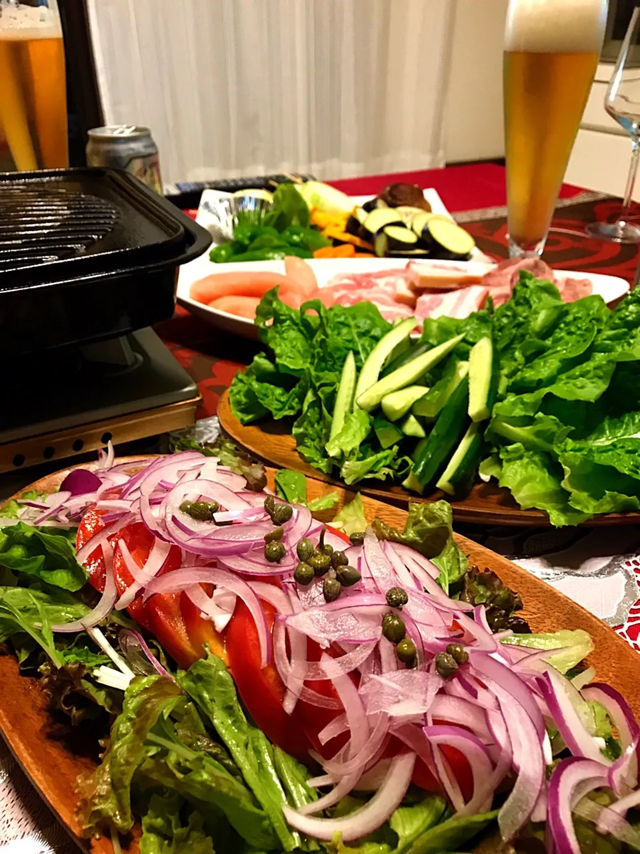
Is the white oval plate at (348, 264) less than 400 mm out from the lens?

No

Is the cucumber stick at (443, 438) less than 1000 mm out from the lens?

Yes

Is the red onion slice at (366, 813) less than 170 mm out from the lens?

No

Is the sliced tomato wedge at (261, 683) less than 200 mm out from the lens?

No

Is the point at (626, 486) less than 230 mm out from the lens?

No

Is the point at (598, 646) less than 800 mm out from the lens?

Yes

